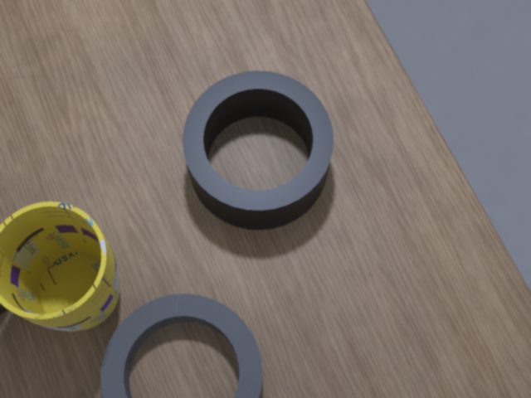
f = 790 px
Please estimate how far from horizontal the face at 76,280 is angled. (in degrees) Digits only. 0
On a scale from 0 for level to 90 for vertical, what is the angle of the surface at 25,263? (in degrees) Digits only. 84
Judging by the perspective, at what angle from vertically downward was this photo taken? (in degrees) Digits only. 18
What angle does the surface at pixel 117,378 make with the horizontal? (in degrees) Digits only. 0
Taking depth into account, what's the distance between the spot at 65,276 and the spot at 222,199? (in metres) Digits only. 0.127
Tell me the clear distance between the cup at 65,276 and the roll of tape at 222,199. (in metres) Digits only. 0.072
